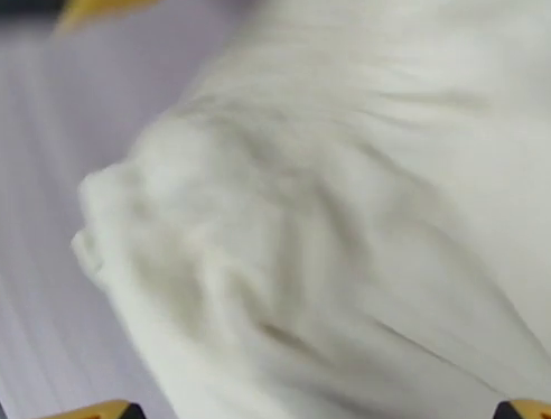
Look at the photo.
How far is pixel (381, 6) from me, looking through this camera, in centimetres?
The camera is 22.6 cm from pixel (381, 6).
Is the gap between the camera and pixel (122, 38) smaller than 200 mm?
no
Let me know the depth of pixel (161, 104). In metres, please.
Roughly 0.246 m from the viewpoint.
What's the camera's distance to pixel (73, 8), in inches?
4.2 in.
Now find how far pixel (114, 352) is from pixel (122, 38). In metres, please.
0.182 m
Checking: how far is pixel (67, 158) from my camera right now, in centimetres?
The depth is 25.6 cm.
